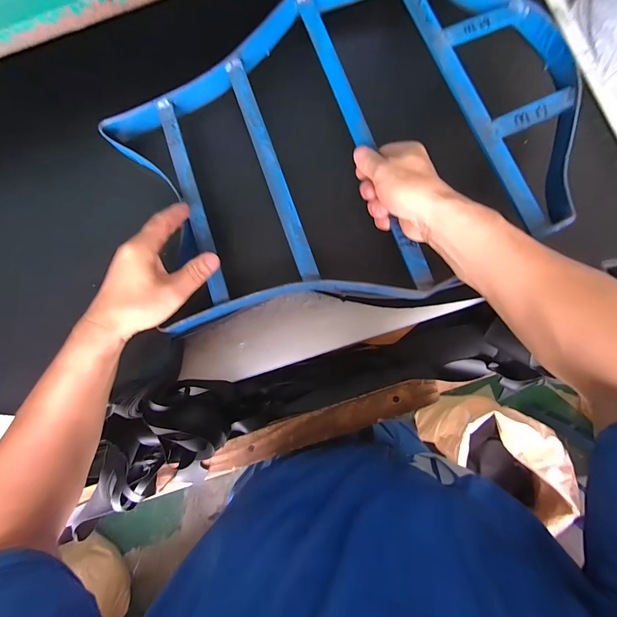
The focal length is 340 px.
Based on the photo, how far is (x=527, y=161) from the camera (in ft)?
1.392

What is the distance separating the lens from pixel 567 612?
18.4 cm

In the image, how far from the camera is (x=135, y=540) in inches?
56.05

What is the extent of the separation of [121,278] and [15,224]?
61.1 cm

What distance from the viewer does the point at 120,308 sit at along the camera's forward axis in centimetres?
30.5

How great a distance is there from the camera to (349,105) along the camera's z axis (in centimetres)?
39.2

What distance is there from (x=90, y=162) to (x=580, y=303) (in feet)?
2.932

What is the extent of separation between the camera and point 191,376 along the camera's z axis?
0.421m

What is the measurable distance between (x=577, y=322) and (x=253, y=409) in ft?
1.198

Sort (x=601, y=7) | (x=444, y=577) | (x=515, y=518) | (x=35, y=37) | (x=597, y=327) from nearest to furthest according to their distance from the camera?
1. (x=444, y=577)
2. (x=597, y=327)
3. (x=515, y=518)
4. (x=35, y=37)
5. (x=601, y=7)

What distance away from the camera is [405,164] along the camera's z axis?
0.318m

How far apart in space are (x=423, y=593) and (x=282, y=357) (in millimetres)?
281

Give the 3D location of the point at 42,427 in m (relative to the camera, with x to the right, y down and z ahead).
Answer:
(-0.224, 0.100, 0.285)

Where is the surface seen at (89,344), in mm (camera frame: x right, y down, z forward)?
(-193, 31, 298)

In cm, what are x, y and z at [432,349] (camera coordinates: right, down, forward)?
(16.6, 5.6, 45.5)

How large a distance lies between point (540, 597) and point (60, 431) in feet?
1.198

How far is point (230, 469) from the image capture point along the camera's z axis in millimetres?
427

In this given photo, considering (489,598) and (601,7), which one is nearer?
(489,598)

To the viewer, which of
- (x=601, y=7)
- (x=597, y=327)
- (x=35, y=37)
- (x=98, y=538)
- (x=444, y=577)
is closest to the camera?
(x=444, y=577)

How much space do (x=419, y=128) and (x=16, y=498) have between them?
64.8cm

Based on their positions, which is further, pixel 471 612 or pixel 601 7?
pixel 601 7

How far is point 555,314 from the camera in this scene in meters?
0.267

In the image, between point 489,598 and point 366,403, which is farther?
point 366,403
